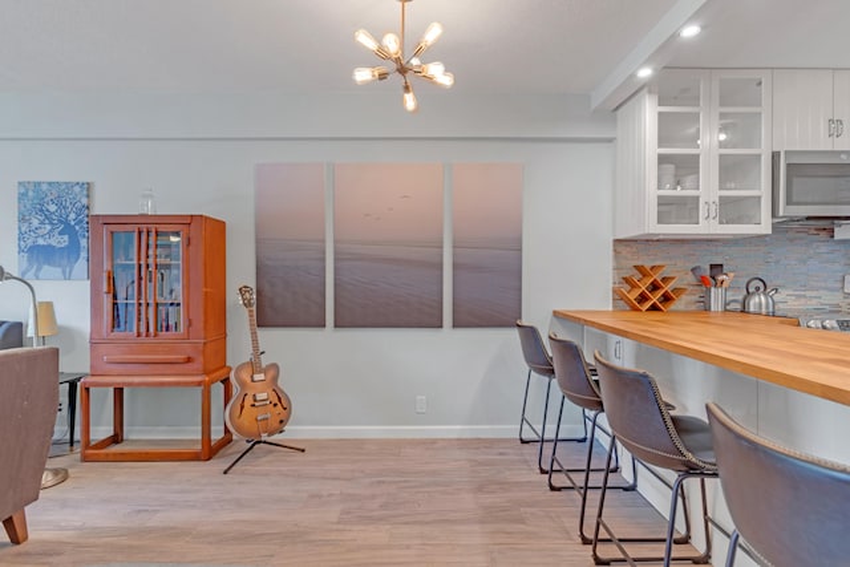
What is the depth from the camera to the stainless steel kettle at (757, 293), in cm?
319.3
